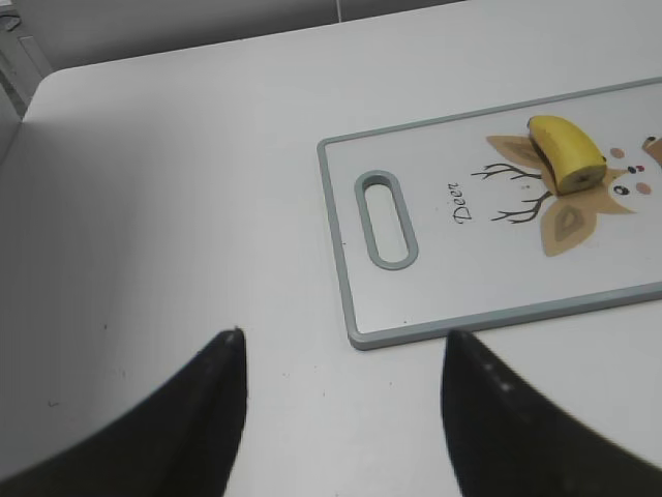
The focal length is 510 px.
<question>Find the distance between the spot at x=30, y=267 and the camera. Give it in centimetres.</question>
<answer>The depth is 43.8 cm.</answer>
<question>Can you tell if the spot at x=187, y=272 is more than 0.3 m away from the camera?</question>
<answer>Yes.</answer>
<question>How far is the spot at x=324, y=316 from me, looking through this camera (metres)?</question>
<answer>The depth is 0.374 m.</answer>
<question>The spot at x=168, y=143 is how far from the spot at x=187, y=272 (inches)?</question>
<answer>It comes to 6.7 in.</answer>
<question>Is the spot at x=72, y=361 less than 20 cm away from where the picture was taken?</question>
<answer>No.</answer>
